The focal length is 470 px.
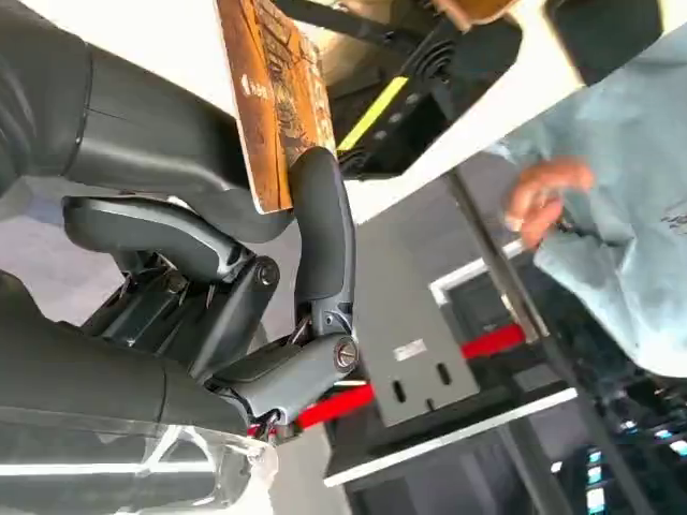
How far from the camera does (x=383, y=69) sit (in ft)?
1.111

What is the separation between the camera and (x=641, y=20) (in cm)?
47.5

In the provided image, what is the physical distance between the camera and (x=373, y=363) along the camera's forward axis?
1066mm

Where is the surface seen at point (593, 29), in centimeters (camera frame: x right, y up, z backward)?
(23.8, 21.9, -46.3)

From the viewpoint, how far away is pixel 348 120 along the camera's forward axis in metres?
0.365

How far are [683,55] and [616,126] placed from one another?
97mm

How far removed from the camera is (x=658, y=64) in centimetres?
58.7

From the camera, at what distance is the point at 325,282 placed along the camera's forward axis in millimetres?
135

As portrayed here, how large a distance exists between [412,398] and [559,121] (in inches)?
24.02

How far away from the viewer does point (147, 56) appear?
0.308 m

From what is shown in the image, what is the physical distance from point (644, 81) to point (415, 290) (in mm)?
636

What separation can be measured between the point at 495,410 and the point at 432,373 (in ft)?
0.470

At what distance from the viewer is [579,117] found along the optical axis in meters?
0.632

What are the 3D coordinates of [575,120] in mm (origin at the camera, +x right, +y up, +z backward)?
(305, 181, -636)

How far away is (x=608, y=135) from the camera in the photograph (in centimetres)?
61.9

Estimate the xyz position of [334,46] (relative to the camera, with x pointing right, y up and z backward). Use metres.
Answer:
(-0.008, 0.169, -0.371)
